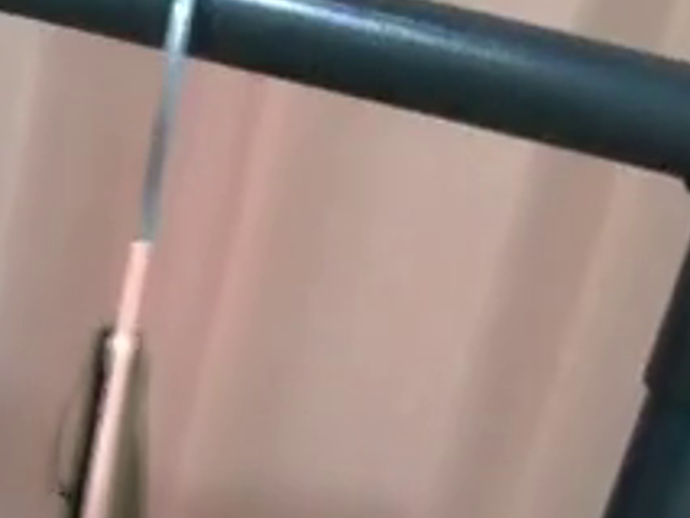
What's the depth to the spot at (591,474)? About 597 millimetres from the camera.
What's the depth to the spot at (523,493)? About 601 millimetres from the camera.
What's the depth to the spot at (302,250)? About 544 millimetres from the camera.
